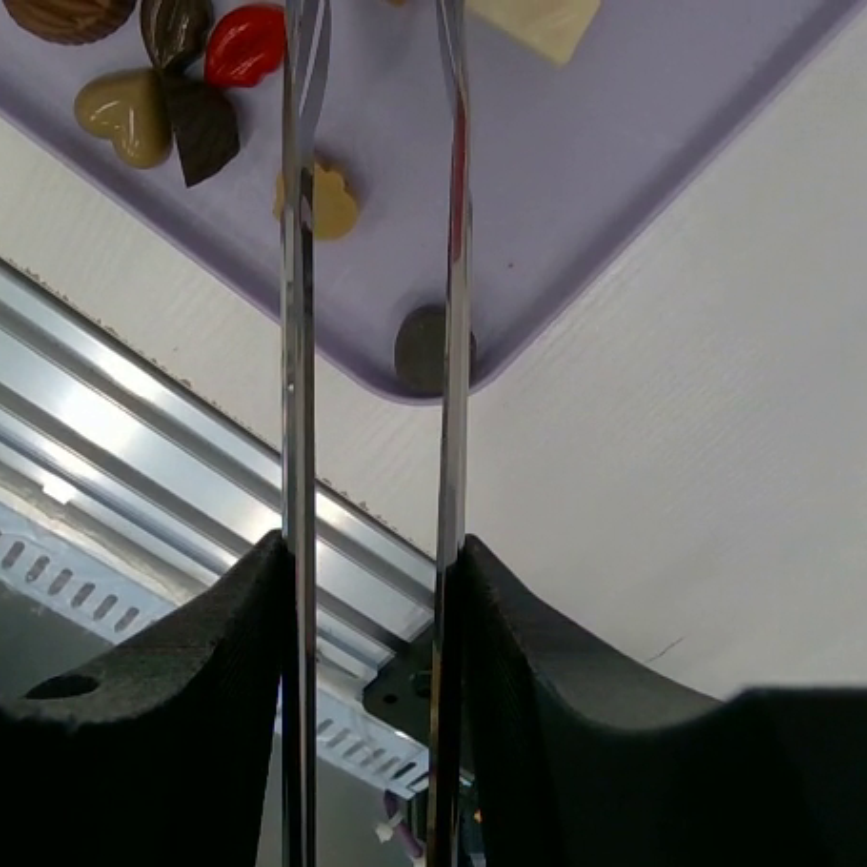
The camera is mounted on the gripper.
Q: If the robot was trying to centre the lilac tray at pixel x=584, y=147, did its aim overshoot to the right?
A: No
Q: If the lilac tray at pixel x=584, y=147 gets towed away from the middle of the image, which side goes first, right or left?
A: Right
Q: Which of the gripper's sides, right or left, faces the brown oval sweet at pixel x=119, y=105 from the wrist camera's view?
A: Left
